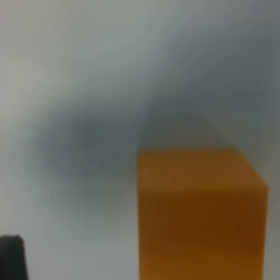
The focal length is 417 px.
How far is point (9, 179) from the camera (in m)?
0.167
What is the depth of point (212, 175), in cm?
13.8
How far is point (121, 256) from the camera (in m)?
0.177
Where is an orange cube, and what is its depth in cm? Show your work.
Location: (200, 223)
Endpoints: (138, 226), (265, 224)
Size in the image = sqrt((265 - 138)^2 + (226 - 224)^2) = 127 px
Actual size: about 3.9 cm
Distance from the camera = focal length * actual size / size in the image = 417 * 3.9 / 127 = 12.8 cm
